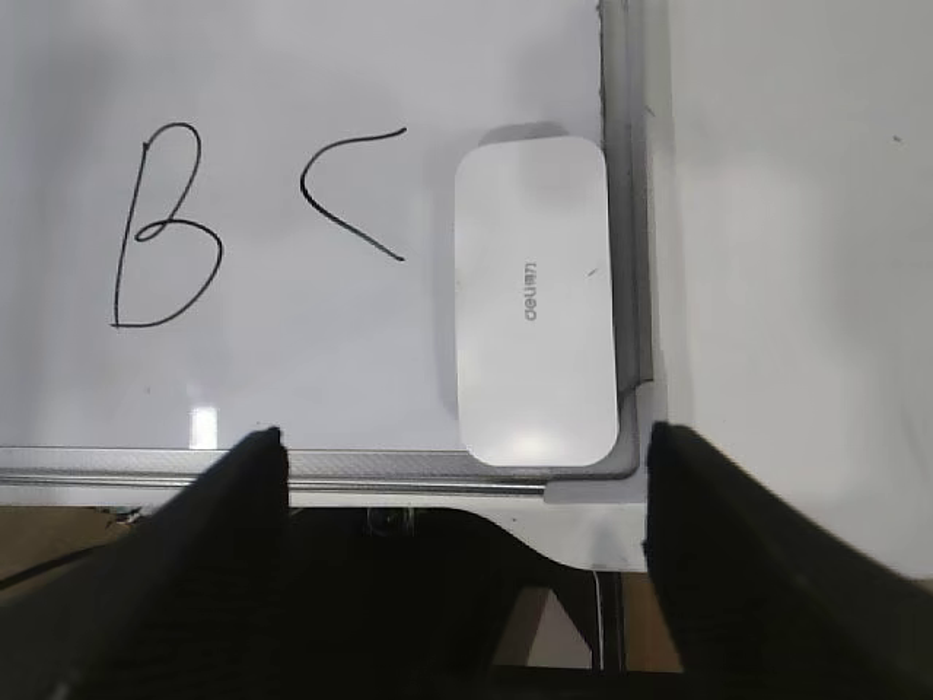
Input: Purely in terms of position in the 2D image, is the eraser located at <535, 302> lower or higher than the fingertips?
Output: Higher
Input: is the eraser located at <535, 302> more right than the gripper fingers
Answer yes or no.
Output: Yes
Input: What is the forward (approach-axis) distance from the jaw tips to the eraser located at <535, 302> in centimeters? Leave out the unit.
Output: 15.5
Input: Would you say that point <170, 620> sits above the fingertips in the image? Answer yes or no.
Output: No
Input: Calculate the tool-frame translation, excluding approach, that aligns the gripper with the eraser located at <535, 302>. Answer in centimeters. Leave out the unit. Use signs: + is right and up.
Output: 3.1, -3.4
